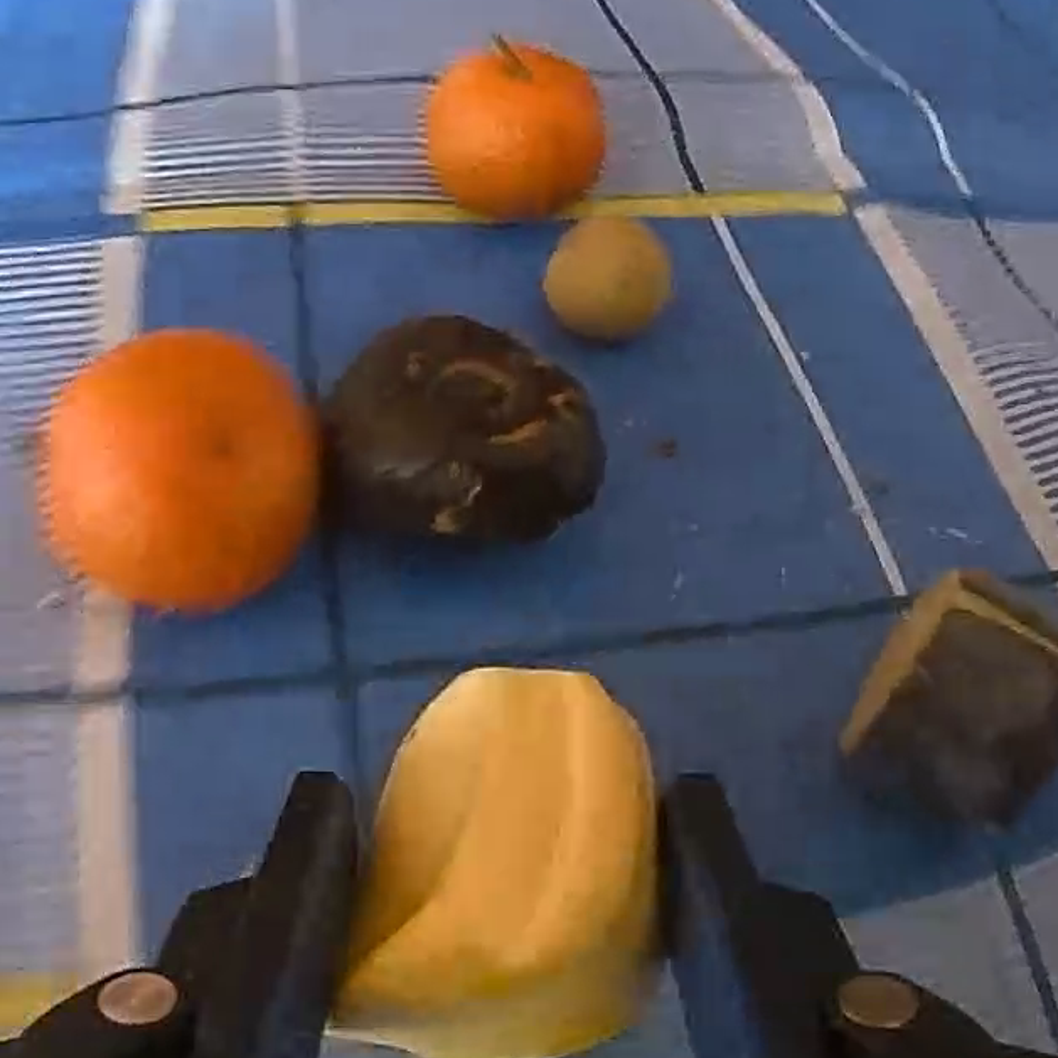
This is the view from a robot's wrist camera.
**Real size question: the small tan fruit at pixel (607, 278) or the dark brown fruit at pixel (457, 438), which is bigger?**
dark brown fruit

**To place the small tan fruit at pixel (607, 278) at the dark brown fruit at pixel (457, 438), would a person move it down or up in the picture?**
down

